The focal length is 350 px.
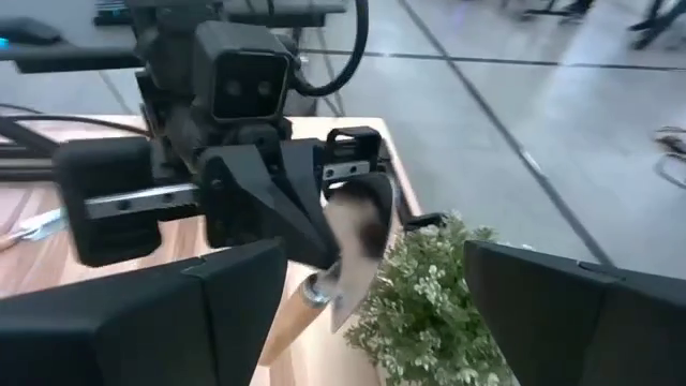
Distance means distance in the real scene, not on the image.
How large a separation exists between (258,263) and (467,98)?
3.118 m

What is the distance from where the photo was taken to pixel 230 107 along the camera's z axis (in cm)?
20.9

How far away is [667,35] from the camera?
15.718 feet

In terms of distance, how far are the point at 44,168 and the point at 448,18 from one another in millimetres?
4469

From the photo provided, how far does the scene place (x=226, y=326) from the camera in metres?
0.074

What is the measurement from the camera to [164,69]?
0.265 m

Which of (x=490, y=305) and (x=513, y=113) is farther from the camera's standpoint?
(x=513, y=113)

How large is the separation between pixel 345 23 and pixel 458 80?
4.476ft

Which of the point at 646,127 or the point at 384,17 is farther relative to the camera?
the point at 384,17

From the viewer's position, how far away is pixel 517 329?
86 mm

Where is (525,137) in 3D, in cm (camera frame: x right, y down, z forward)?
(137.0, -43.8, 260.6)

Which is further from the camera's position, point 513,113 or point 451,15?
point 451,15

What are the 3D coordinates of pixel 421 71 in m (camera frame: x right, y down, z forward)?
(0.700, -1.114, 3.106)

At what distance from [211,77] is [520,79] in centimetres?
369.6

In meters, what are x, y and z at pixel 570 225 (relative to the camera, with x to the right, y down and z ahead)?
(1.328, 0.173, 2.021)

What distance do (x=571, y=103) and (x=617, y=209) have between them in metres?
1.325

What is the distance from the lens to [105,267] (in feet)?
1.553

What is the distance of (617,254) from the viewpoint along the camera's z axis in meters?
1.922

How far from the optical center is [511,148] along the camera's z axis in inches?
97.69

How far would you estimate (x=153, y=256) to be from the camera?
494mm

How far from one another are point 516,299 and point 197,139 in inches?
7.56

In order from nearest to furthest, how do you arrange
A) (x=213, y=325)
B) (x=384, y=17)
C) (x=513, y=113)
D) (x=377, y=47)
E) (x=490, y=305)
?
(x=213, y=325)
(x=490, y=305)
(x=513, y=113)
(x=377, y=47)
(x=384, y=17)

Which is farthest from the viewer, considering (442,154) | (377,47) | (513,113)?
(377,47)
